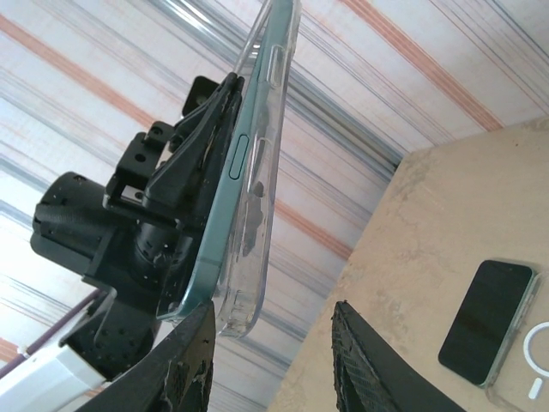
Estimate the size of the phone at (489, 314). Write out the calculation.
Actual size ≈ 14.4 cm
Opposite edges: (461, 375), (513, 264)
Size in the image = √((513 − 461)² + (375 − 264)²) = 123 px
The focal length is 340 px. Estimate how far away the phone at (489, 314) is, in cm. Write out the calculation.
Distance = focal length × actual size / size in the image = 340 × 14.4 / 123 = 39.8 cm
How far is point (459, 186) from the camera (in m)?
0.580
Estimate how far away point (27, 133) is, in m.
0.660
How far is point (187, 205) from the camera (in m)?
0.204
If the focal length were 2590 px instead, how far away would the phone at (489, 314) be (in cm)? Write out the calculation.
Distance = focal length × actual size / size in the image = 2590 × 14.4 / 123 = 303.2 cm
